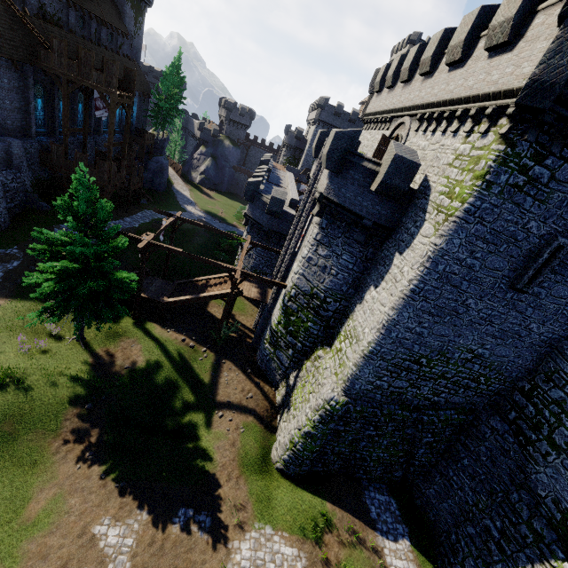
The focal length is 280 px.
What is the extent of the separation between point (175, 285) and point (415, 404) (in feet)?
64.2

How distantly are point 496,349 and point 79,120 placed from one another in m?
43.0

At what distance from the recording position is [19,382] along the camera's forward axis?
48.5 ft

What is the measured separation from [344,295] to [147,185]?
4344cm

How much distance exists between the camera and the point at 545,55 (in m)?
8.11

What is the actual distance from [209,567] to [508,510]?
43.9 ft

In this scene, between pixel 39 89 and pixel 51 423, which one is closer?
pixel 51 423

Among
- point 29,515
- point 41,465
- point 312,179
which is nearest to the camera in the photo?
point 29,515

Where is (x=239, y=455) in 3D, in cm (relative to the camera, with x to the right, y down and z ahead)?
(-251, 960, 1588)

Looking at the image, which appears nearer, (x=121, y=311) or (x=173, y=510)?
(x=173, y=510)

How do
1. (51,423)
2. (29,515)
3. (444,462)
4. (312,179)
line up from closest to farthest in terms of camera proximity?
(29,515) < (51,423) < (444,462) < (312,179)

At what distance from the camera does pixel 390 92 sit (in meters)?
20.7

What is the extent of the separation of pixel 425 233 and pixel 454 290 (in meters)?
2.68

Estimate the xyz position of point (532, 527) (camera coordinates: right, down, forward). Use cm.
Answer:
(1052, 1029, 1200)

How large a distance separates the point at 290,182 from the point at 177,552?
36.9m

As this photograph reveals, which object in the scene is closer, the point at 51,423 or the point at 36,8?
the point at 51,423

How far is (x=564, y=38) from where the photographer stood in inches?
309

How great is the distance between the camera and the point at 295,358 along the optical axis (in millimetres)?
19609

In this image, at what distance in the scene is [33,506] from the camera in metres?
11.9

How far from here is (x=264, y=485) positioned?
15156 mm

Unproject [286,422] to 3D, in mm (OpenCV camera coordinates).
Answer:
(137, 8551, 17484)

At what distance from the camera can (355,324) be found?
51.2ft

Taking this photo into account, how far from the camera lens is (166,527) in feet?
41.0
